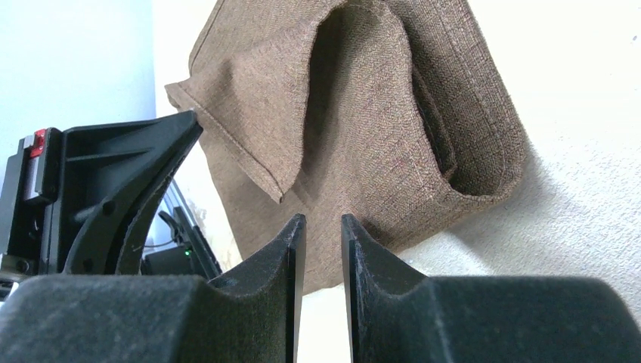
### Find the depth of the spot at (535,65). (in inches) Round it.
It's about 4 inches away.

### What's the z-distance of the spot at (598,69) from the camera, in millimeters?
Estimated at 98 millimeters.

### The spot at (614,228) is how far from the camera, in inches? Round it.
Approximately 4 inches.

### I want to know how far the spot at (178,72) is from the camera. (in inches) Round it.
Roughly 17 inches from the viewpoint.

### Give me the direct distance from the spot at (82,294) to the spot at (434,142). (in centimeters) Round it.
Just about 13 centimeters.

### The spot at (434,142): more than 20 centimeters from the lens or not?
No.

